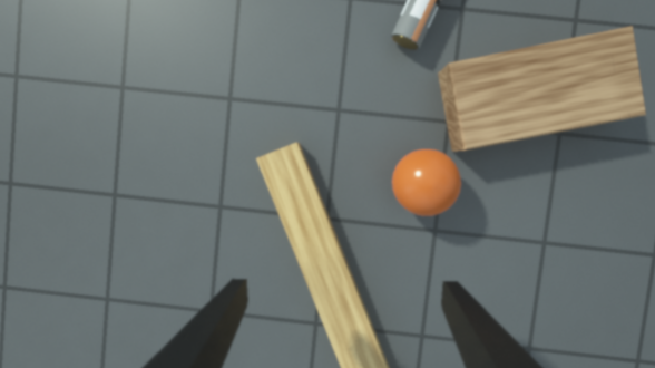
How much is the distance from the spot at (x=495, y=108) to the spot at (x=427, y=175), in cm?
4

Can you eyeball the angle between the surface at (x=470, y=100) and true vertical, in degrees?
90

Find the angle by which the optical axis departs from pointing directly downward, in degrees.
5

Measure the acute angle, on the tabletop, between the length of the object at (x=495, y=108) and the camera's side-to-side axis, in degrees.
11

